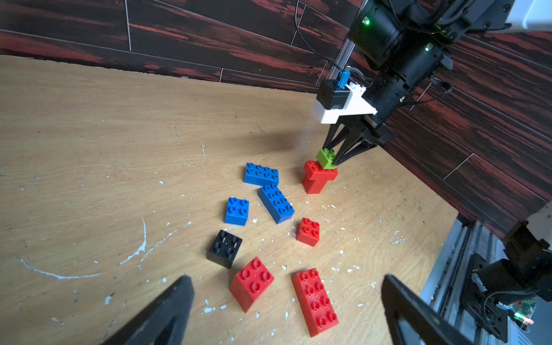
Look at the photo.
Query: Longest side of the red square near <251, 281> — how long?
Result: Around 4.6 cm.
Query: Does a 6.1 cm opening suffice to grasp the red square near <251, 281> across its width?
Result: Yep.
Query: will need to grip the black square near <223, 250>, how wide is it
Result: Around 3.1 cm.
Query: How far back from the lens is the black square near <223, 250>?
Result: Around 23.2 cm.
